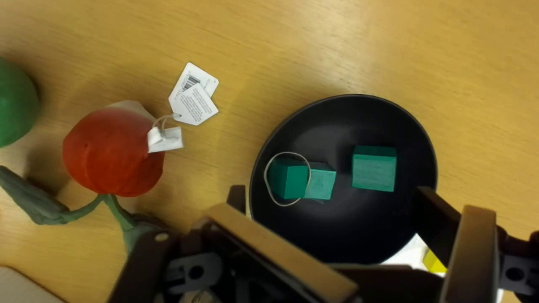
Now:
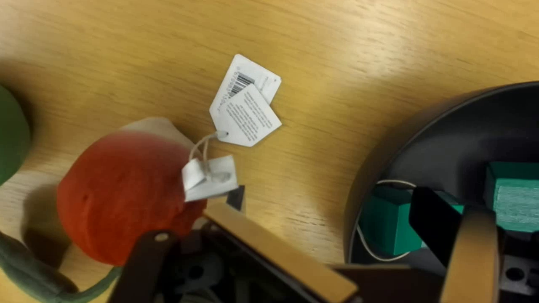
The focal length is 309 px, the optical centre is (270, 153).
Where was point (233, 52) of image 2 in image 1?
[186, 61]
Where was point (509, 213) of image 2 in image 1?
[360, 176]
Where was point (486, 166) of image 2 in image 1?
[354, 148]
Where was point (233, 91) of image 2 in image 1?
[185, 87]
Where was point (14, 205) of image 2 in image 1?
[20, 158]
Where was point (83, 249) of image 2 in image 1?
[79, 180]
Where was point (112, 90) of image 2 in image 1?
[100, 80]
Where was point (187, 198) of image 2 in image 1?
[150, 150]
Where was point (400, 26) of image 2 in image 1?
[297, 52]
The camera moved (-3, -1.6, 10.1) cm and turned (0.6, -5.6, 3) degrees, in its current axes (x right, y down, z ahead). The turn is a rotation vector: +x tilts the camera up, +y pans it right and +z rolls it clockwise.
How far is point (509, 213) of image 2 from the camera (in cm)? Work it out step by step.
Match in image 1: (360, 176)
Lens distortion: small
With the camera's turn undone = (360, 176) rotated by (-0.6, 5.6, -3) degrees = (395, 174)
Parallax in x = 395 − 509 = -114 px
Pixels from centre = 395 − 270 = 125 px
Depth = (focal length × move right − pixels from centre × move ahead) ÷ parallax = (309 × (-3) − 125 × 10.1) ÷ (-114) = (-927 − 1262.5) ÷ (-114) = -2189.5 ÷ (-114) = 19.2 cm
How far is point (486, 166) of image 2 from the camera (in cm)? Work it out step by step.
Match in image 1: (354, 148)
Lens distortion: small
With the camera's turn undone = (354, 148) rotated by (-0.6, 5.6, -3) degrees = (387, 146)
Parallax in x = 387 − 486 = -99 px
Pixels from centre = 387 − 270 = 117 px
Depth = (focal length × move right − pixels from centre × move ahead) ÷ parallax = (309 × (-3) − 117 × 10.1) ÷ (-99) = (-927 − 1181.7) ÷ (-99) = -2108.7 ÷ (-99) = 21.3 cm
